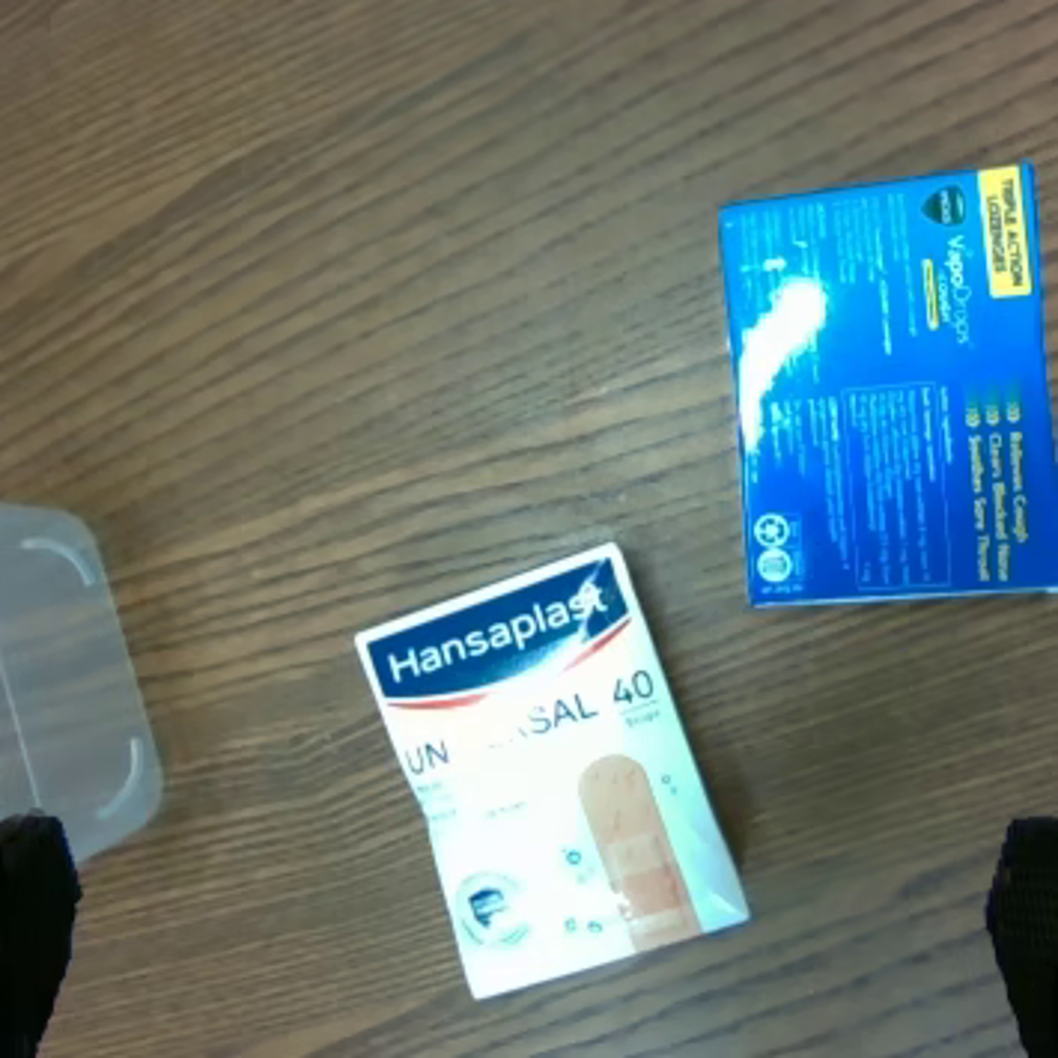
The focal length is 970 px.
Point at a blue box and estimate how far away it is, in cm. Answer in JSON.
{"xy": [901, 493], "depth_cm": 25.6}
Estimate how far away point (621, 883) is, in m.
0.258
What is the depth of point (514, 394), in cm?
30.7
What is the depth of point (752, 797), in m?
0.288
